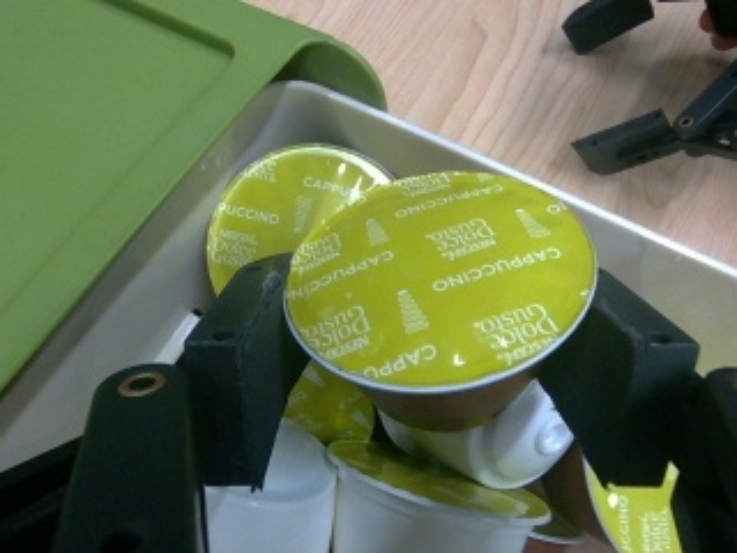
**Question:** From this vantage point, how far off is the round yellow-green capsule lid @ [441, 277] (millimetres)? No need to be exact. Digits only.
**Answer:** 76

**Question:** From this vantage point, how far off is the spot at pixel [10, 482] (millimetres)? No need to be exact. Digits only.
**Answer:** 64

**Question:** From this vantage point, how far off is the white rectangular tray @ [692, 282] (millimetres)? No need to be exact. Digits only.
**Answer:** 105

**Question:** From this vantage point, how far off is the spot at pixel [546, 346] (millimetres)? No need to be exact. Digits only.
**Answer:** 69

